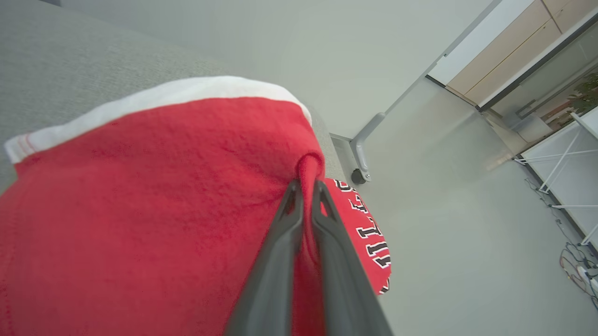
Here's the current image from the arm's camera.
- the spot at pixel (125,12) depth estimate: 0.489 metres
- less depth (the spot at pixel (538,56) vs the spot at pixel (400,46)): the spot at pixel (400,46)
- camera-to-spot at pixel (353,63) distance: 0.698 metres
- distance from camera to the spot at pixel (513,51): 2.877 metres
